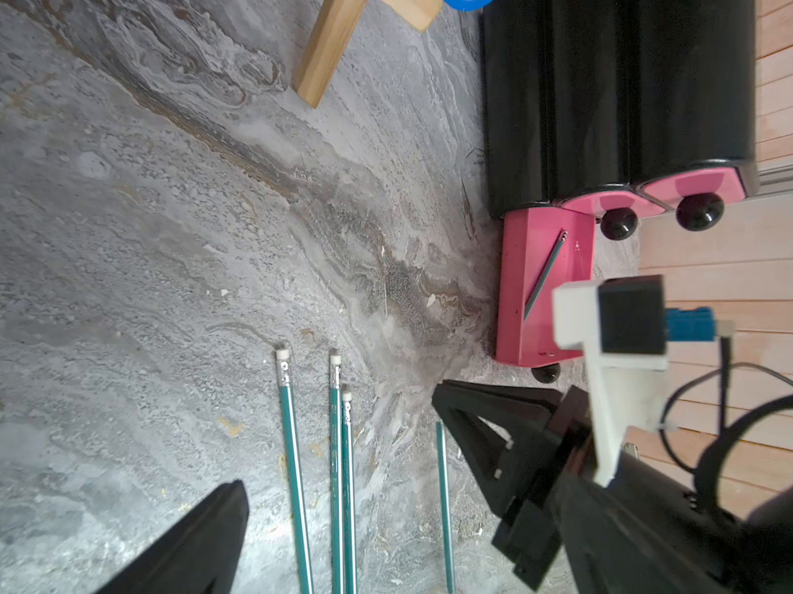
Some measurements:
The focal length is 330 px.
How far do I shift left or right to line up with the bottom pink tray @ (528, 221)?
11.2 cm right
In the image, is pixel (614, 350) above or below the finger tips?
above
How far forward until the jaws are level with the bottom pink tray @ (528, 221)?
about 23.3 cm
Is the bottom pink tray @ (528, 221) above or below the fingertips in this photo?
above
